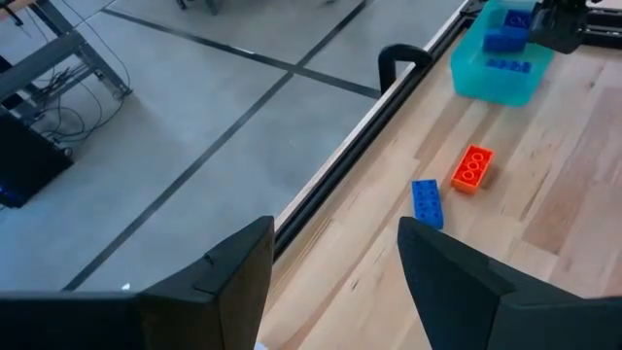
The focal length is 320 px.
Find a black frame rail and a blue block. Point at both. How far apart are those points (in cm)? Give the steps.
Black frame rail: pixel (604, 33), depth ≈ 47.7 cm
Blue block: pixel (426, 195), depth ≈ 39.9 cm
Offset in the image plane ≈ 38.7 cm
Depth offset = 47.7 - 39.9 = 7.8 cm
Straight-line distance = √(offset in the image plane² + depth offset²) = √(38.7² + 7.8²) = 39.5 cm
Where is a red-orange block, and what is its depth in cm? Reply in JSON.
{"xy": [476, 160], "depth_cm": 40.6}
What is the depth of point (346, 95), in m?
1.916
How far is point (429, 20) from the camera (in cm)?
209.3
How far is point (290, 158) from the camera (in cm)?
176.1
